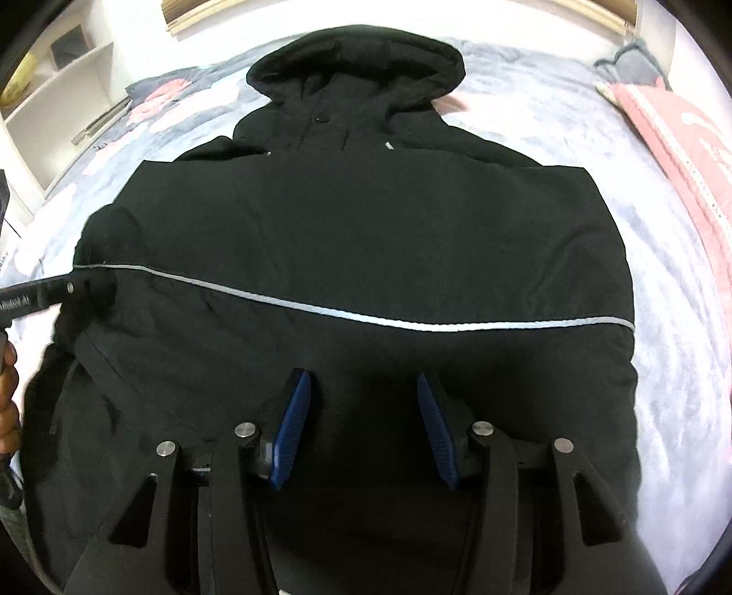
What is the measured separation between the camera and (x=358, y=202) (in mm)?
147

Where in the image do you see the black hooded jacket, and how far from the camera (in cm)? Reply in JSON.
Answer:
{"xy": [366, 238], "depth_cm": 13.9}

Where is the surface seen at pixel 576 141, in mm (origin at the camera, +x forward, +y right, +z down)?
(245, 276, -211)

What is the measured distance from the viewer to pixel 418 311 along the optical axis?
0.12 m

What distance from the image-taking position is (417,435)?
106mm

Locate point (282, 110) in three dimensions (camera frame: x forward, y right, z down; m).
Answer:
(0.250, -0.091, -0.214)

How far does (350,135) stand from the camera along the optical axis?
0.23 meters

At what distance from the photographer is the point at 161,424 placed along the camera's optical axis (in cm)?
10.9

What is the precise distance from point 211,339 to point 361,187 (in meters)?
0.12

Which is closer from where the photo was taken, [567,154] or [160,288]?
[160,288]

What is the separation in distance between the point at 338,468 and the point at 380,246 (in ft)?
0.34

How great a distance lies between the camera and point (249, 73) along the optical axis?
27.3cm

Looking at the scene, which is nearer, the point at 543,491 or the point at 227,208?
the point at 543,491

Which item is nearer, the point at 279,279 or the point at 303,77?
the point at 279,279

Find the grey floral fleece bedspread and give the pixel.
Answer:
[664, 275]

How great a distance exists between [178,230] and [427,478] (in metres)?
0.20

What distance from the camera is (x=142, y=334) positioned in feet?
0.42

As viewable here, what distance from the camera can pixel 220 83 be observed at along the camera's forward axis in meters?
0.46

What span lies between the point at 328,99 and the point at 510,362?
0.32m
